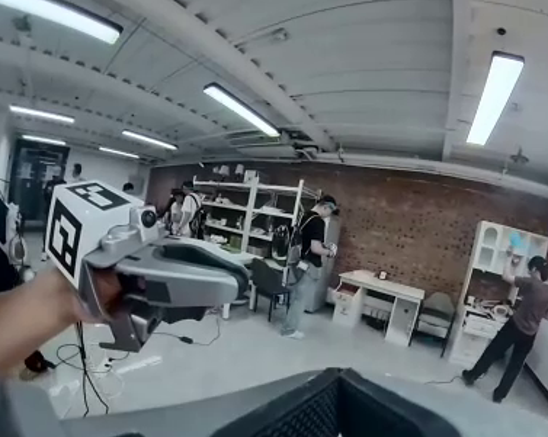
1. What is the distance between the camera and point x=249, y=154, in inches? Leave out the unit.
194.4
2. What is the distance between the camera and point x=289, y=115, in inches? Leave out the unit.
118.4
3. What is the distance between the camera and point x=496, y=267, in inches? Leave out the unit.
73.4
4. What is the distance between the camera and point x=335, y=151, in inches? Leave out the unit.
153.9
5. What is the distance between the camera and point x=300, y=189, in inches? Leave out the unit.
136.6
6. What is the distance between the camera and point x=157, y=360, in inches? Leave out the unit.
66.4
